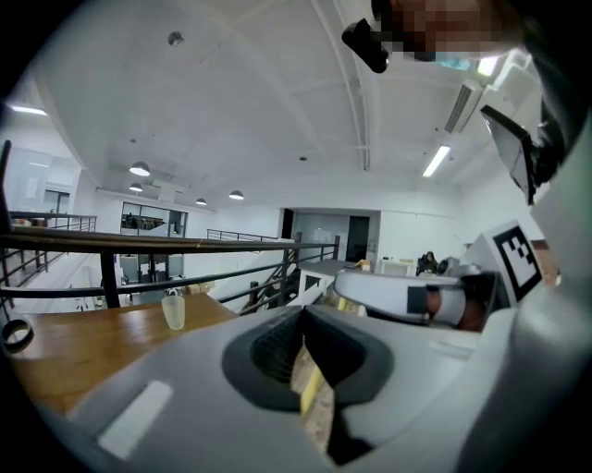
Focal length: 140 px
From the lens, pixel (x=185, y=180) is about 481.5 cm away.
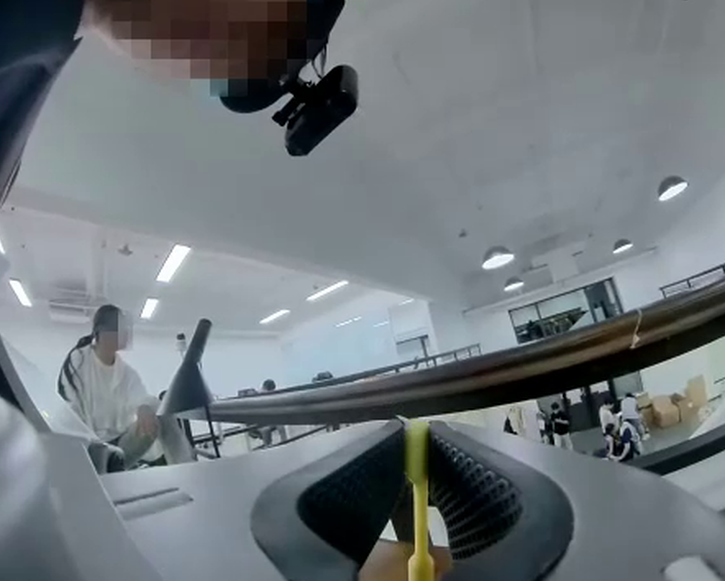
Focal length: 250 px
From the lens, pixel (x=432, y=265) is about 488.4 cm away.
